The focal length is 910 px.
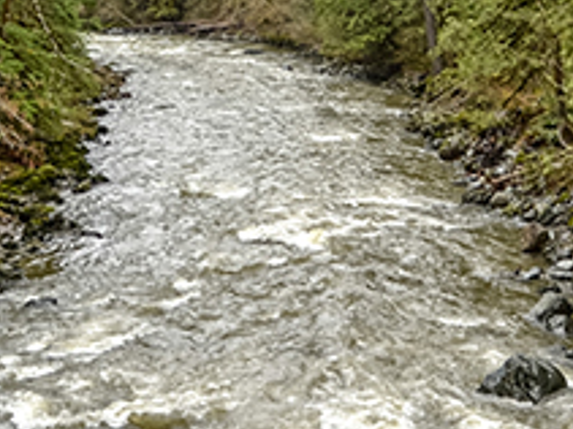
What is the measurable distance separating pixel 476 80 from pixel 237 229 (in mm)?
8233

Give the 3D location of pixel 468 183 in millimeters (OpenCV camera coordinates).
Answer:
(3410, -639, 17568)

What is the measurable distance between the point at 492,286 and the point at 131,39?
115 ft

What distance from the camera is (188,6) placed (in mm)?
51012

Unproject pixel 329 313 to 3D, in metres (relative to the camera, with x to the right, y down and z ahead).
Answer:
(0.50, 1.16, 11.19)

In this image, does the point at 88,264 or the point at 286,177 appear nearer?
the point at 88,264

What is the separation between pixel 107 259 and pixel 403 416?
6.08 meters

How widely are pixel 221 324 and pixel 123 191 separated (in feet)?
22.6

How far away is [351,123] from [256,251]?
10.0 m

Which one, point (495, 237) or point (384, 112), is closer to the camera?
point (495, 237)

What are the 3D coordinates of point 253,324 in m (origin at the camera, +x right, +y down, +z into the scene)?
(-0.41, 1.27, 10.99)

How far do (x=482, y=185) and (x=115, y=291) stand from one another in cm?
752

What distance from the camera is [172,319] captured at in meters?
11.2

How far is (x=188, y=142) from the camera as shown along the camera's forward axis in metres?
21.2

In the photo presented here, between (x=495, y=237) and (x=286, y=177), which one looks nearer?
(x=495, y=237)

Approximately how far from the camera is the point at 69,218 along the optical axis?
51.0 ft

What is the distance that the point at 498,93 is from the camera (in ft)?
70.2

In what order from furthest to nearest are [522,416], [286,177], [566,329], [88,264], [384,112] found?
[384,112] → [286,177] → [88,264] → [566,329] → [522,416]

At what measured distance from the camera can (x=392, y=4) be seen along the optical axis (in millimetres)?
27512

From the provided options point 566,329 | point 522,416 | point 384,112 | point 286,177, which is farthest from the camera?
point 384,112

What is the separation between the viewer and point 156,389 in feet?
30.9

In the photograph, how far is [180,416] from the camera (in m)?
8.83

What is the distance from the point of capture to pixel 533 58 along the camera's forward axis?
15788 mm
